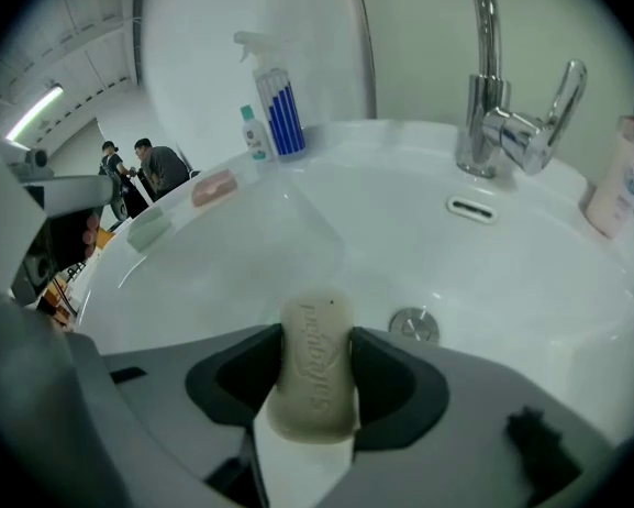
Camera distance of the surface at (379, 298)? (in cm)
Maybe 21.4cm.

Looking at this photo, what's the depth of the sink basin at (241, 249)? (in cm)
I'd estimate 26.7cm.

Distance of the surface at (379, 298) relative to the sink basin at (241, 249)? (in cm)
I'd say 23.1cm.

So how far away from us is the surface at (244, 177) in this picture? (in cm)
It's roughly 28.7cm from the lens.

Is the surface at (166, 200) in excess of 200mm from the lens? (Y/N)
Y

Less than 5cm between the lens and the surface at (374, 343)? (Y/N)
N

